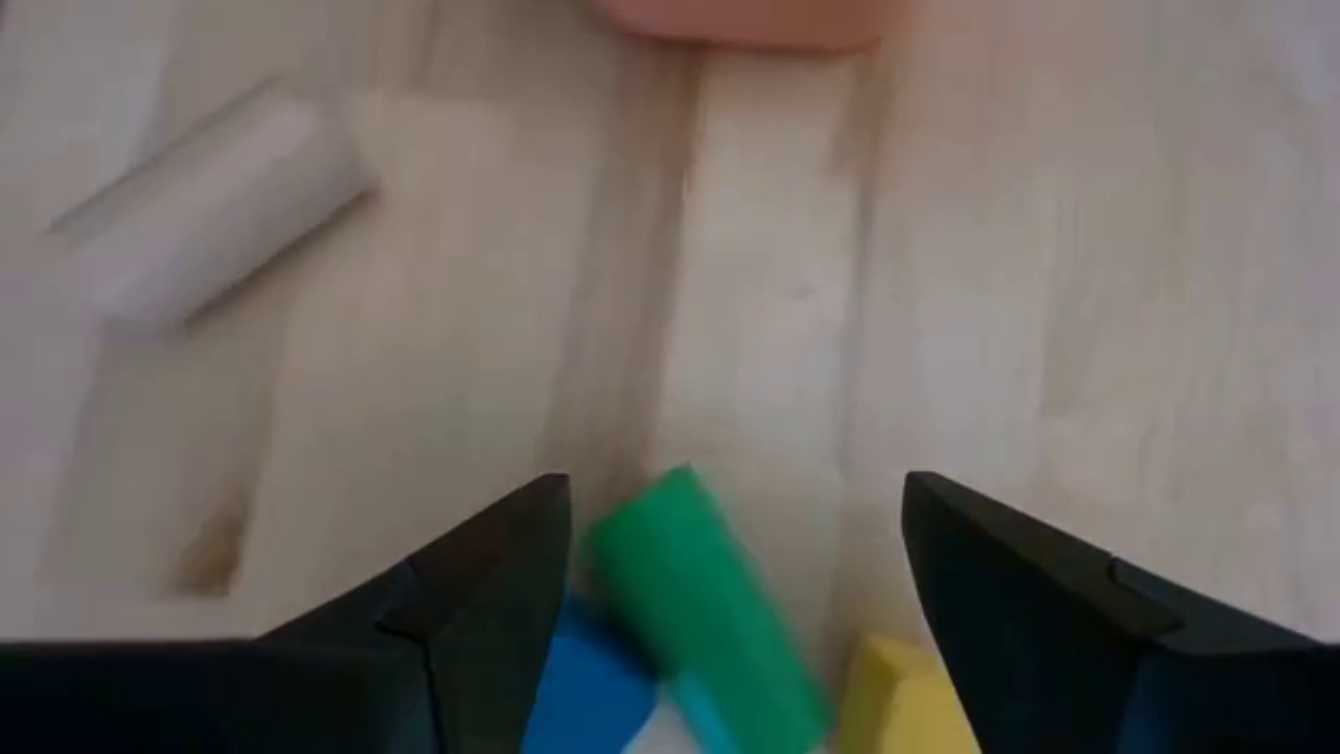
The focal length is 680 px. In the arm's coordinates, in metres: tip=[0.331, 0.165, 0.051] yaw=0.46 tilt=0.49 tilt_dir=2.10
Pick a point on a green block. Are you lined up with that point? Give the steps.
Green block: pixel (702, 597)
Where the gripper would land: (728, 486)
Gap right in the picture: about -0.007 m
Gap up in the picture: about -0.020 m
Picture right, in the arm's axes = (cos(yaw), sin(yaw)) = (cos(0.46), sin(0.46)) = (0.896, 0.444)
Picture up, in the arm's axes = (-sin(yaw), cos(yaw)) = (-0.444, 0.896)
Move = gap right * picture right + gap up * picture up = -0.007 * (0.896, 0.444) + (-0.020) * (-0.444, 0.896) = (0.003, -0.021) m
Goal = tip + move = (0.331, 0.165) + (0.003, -0.021) = (0.334, 0.144) m
Distance to move = sqrt(0.003^2 + (-0.021)^2) = 0.021 m
Lined up (within 0.02 m)? 0.021 >= 0.02, so no
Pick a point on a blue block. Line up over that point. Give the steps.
Blue block: pixel (591, 675)
Where the gripper would land: (728, 486)
Gap right in the picture: about -0.028 m
Gap up in the picture: about -0.033 m
Picture right, in the arm's axes = (cos(yaw), sin(yaw)) = (cos(0.46), sin(0.46)) = (0.896, 0.444)
Picture up, in the arm's axes = (-sin(yaw), cos(yaw)) = (-0.444, 0.896)
Move = gap right * picture right + gap up * picture up = -0.028 * (0.896, 0.444) + (-0.033) * (-0.444, 0.896) = (-0.010, -0.042) m
Goal = tip + move = (0.331, 0.165) + (-0.010, -0.042) = (0.321, 0.123) m
Distance to move = sqrt((-0.010)^2 + (-0.042)^2) = 0.043 m
Lined up before the move (within 0.02 m)? 0.043 >= 0.02, so no
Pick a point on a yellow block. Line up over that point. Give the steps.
Yellow block: pixel (903, 694)
Where the gripper would land: (728, 486)
Gap right in the picture: about 0.035 m
Gap up in the picture: about -0.041 m
Picture right, in the arm's axes = (cos(yaw), sin(yaw)) = (cos(0.46), sin(0.46)) = (0.896, 0.444)
Picture up, in the arm's axes = (-sin(yaw), cos(yaw)) = (-0.444, 0.896)
Move = gap right * picture right + gap up * picture up = 0.035 * (0.896, 0.444) + (-0.041) * (-0.444, 0.896) = (0.050, -0.021) m
Goal = tip + move = (0.331, 0.165) + (0.050, -0.021) = (0.381, 0.144) m
Distance to move = sqrt(0.050^2 + (-0.021)^2) = 0.054 m
Lined up before the move (within 0.02 m)? 0.054 >= 0.02, so no
